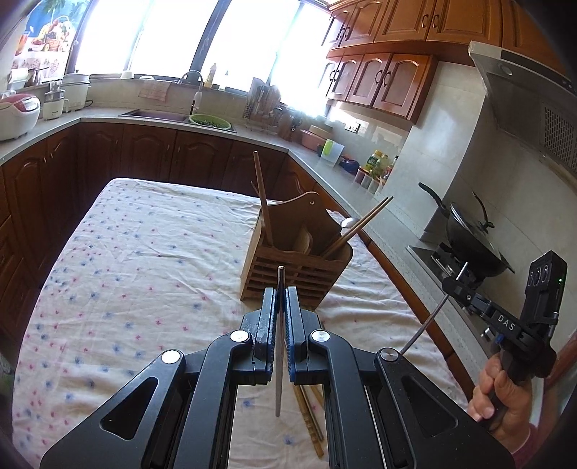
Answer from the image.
(1) When you look at this picture and think about how far things are from the camera, which would you say is nearer, the tall wooden stick @ (262, 202) or the green colander @ (210, 122)? Reply in plain English.
Solution: I'd say the tall wooden stick.
(2) Depth check: is the table @ (108, 274) in front of pixel (184, 177) from the camera's point of view? Return a boolean.
Solution: True
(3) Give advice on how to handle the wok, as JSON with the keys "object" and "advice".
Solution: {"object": "wok", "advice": "Hold it firmly by the handle, keep it level, and check whether it is hot before touching the metal."}
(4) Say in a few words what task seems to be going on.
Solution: handling long wooden utensils at a kitchen table
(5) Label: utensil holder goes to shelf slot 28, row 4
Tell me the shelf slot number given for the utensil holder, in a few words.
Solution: slot 28
(6) What depth does the camera see the spoon @ (349, 223) at? Reply in plain English.
Solution: Around 14.5 inches.
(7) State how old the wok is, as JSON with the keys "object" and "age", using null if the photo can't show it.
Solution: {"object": "wok", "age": null}
(8) What's the camera's distance to the wooden utensil holder @ (296, 260)? Reply in plain English.
Solution: Maybe 12.4 inches.
